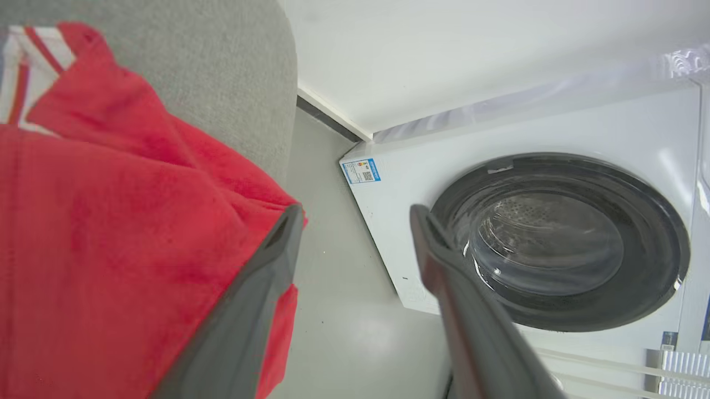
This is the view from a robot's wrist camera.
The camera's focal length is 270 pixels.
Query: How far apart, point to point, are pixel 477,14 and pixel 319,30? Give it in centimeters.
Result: 27.3 cm.
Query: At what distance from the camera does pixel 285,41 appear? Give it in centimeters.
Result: 26.5 cm.
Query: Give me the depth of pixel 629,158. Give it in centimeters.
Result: 37.6 cm.
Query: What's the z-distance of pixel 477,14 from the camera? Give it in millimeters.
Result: 429 mm.
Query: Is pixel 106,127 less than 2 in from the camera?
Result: No.
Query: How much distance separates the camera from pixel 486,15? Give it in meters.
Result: 0.428 m.
